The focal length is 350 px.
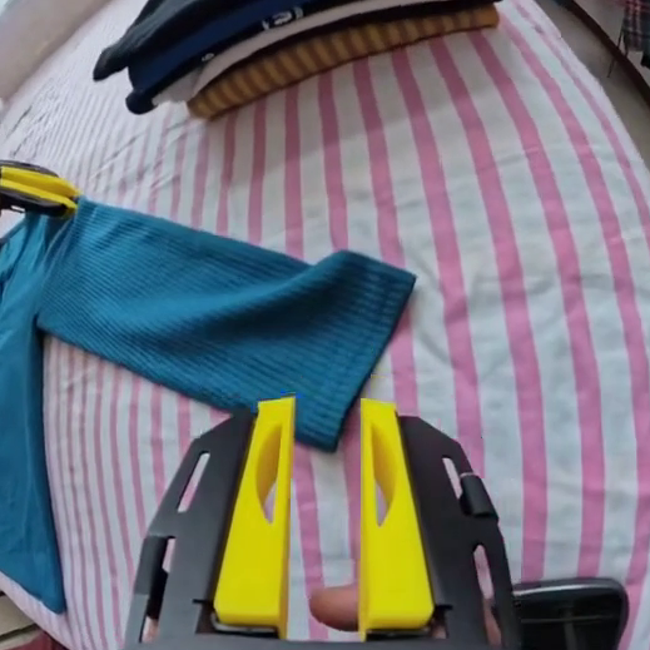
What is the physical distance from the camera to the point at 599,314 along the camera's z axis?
0.168 m

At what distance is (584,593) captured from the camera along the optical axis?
0.126 m

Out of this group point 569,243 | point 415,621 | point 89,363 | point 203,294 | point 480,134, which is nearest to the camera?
point 415,621

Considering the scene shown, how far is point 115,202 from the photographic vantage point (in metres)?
0.395

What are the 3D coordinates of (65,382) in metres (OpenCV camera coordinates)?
(-0.315, 0.053, 0.356)

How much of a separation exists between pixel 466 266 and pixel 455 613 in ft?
0.624

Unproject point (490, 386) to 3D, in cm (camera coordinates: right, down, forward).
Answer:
(9.3, 3.1, 18.3)

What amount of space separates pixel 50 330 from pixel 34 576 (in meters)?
0.363

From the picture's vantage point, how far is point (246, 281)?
0.871 feet

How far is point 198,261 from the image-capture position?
0.295 m

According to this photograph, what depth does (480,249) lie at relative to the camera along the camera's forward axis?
0.203 meters

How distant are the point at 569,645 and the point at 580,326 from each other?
194 millimetres

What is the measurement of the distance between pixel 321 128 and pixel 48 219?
0.468 meters

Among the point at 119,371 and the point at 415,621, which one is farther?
the point at 119,371

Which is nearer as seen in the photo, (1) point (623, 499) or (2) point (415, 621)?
(2) point (415, 621)

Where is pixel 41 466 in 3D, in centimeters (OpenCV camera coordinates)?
(-37.8, 16.3, 34.7)

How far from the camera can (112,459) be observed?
0.953 feet

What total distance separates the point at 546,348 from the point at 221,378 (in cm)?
21.7

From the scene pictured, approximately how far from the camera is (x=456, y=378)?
0.628ft

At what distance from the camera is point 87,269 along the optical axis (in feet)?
1.217

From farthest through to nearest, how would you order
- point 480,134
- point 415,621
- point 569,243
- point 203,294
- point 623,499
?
point 203,294
point 480,134
point 569,243
point 623,499
point 415,621

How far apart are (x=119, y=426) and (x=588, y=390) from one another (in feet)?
1.233

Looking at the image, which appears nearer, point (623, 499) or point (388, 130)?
point (623, 499)
